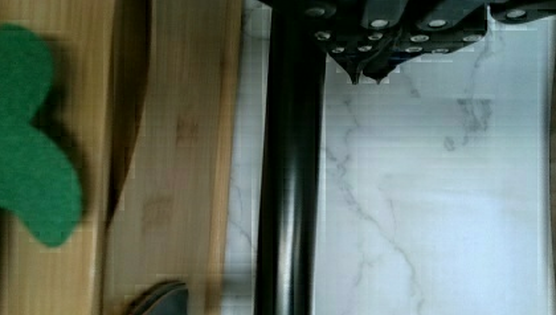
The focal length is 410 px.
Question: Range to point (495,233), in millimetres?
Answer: 214 mm

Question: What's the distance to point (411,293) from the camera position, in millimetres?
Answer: 221 mm

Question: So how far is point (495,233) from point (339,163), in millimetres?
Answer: 89 mm

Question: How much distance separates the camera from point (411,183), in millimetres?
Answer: 224 mm

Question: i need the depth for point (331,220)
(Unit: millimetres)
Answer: 232 mm

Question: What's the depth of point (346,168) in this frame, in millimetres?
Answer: 232 mm

